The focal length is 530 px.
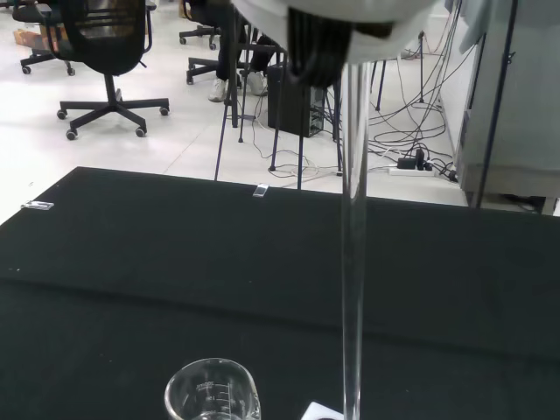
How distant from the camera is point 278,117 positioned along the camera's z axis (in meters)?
2.648

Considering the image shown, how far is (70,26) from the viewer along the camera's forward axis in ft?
8.704

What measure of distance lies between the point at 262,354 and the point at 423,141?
2.675 meters

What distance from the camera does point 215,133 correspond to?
121.82 inches

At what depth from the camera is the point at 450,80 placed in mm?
3125

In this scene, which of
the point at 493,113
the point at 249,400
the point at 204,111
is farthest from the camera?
the point at 204,111

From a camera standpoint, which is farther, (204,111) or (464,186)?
(204,111)

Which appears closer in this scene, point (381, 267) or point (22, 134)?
point (381, 267)

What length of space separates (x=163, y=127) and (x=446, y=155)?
63.81 inches

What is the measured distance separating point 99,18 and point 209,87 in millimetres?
1206

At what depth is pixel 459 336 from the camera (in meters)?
0.604

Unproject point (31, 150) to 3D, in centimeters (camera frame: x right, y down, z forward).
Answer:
(-132.6, -31.7, 284.3)

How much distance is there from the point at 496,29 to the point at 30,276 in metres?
1.964

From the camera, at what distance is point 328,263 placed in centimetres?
72.3

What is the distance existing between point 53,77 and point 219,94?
1343 mm

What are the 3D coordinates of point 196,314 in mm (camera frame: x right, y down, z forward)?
(-101, 122, 629)

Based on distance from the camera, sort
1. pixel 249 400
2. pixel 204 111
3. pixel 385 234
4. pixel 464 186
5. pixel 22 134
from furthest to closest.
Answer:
pixel 204 111 > pixel 22 134 > pixel 464 186 > pixel 385 234 > pixel 249 400

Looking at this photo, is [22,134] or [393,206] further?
[22,134]

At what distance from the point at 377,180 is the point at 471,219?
5.980ft

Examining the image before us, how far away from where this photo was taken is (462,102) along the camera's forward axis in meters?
2.687

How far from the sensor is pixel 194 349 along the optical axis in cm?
57.9

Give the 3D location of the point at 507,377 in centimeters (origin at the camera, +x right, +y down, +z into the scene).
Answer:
(23.0, 17.1, 55.3)

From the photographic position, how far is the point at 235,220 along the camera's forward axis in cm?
81.9
